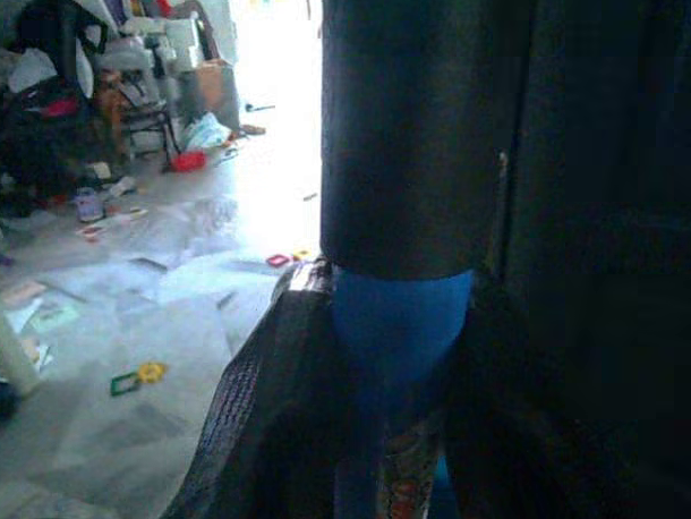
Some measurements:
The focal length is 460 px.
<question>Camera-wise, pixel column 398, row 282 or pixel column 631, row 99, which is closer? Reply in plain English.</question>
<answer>In the comparison between pixel column 398, row 282 and pixel column 631, row 99, the closer to the camera is pixel column 398, row 282.</answer>
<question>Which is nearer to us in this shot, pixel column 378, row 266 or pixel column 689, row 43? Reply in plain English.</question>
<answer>Measured from the camera, the closer of pixel column 378, row 266 and pixel column 689, row 43 is pixel column 378, row 266.</answer>
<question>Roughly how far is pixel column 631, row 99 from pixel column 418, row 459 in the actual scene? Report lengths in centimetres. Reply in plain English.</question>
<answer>The estimated distance from pixel column 418, row 459 to pixel column 631, row 99 is 61.4 centimetres.</answer>
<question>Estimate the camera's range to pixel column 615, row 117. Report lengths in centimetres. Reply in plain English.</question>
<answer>Along the camera's viewing axis, pixel column 615, row 117 is 56.3 centimetres out.</answer>
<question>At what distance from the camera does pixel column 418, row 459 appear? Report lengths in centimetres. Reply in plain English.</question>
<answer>The range from the camera to pixel column 418, row 459 is 8.0 centimetres.</answer>
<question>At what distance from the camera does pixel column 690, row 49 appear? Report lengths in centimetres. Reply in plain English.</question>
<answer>Pixel column 690, row 49 sits 49.8 centimetres from the camera.</answer>
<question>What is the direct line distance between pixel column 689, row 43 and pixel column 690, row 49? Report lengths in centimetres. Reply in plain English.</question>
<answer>distance from pixel column 689, row 43 to pixel column 690, row 49 is roughly 0.6 centimetres</answer>
